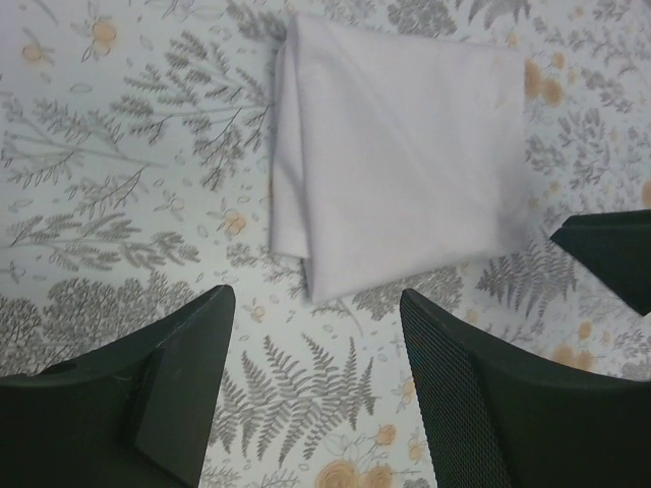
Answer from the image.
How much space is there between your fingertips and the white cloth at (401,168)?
189 mm.

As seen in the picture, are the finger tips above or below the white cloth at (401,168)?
Below.

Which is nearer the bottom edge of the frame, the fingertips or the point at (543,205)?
The fingertips.

